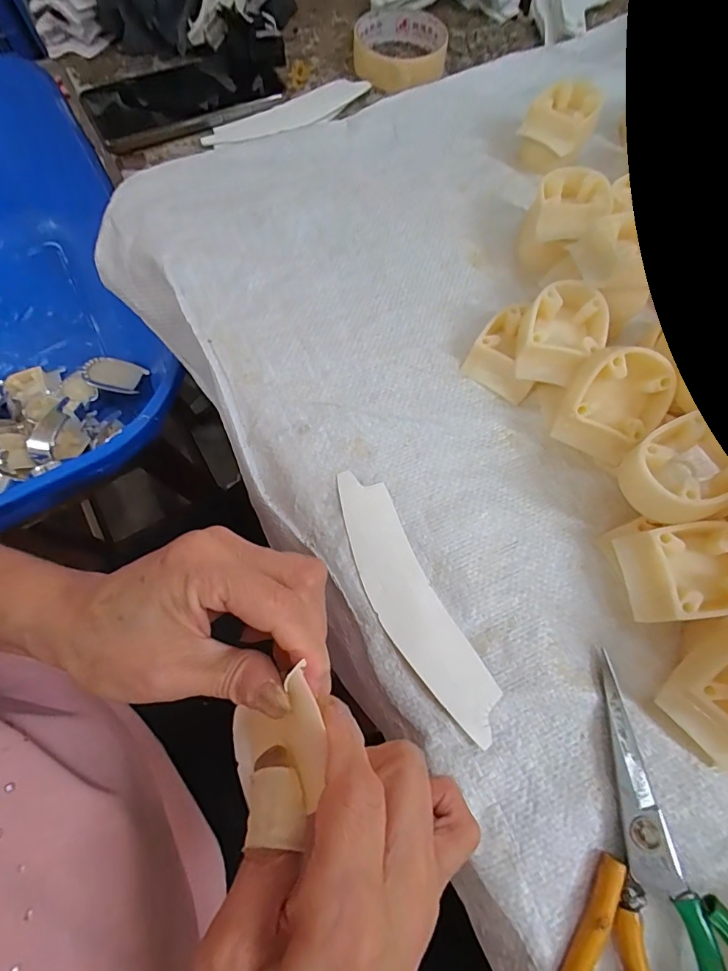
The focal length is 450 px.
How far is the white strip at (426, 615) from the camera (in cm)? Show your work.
Opposite edges: (337, 475), (490, 745)
True span ≈ 16.9 cm
Span in the image = √((490 − 337)² + (745 − 475)²) = 310 px
Distance from the camera = focal length × true span ÷ span in the image = 450 × 16.9 ÷ 310 = 24.5 cm
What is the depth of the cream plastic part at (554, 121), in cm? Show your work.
Opposite edges: (579, 80), (535, 173)
True span ≈ 8.3 cm
Span in the image = √((579 − 535)² + (173 − 80)²) = 103 px
Distance from the camera = focal length × true span ÷ span in the image = 450 × 8.3 ÷ 103 = 36.3 cm
